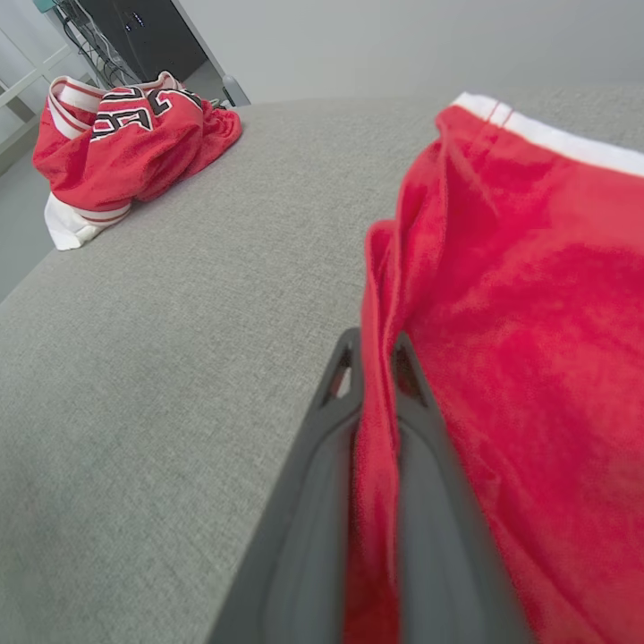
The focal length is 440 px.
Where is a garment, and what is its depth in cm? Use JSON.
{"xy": [131, 137], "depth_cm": 34.6}
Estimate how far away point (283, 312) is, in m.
0.220
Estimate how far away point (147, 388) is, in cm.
22.6
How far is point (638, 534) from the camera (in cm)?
10.5
